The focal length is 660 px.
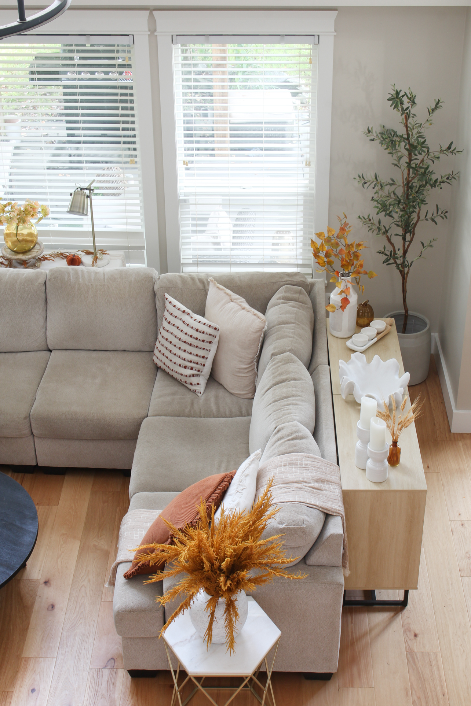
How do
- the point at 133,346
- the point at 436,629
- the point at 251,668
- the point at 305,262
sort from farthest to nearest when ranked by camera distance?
the point at 305,262, the point at 133,346, the point at 436,629, the point at 251,668

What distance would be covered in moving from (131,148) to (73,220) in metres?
0.61

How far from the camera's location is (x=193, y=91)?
377cm

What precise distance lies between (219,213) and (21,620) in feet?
8.32

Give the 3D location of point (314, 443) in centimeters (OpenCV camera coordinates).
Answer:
(29, 33, 243)

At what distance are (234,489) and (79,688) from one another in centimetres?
91

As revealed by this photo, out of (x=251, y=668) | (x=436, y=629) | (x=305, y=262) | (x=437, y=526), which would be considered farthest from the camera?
(x=305, y=262)

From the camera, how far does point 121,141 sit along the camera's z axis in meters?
3.95

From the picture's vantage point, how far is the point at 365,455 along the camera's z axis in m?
2.35

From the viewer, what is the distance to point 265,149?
12.8ft

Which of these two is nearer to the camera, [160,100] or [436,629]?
[436,629]

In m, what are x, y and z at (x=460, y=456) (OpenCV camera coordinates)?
(1.16, 0.53, 3.39)

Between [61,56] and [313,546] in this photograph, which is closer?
[313,546]

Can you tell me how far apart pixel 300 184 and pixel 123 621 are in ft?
9.01

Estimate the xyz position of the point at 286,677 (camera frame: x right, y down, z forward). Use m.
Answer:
(0.18, 1.15, 2.33)

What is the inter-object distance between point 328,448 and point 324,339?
86cm

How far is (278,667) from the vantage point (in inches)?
87.4

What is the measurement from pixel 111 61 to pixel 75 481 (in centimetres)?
236

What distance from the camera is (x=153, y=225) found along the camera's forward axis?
161 inches

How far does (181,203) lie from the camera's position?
405 cm

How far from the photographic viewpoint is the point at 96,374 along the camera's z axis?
10.9ft

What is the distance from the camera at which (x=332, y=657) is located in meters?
2.21

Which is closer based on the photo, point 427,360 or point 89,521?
point 89,521
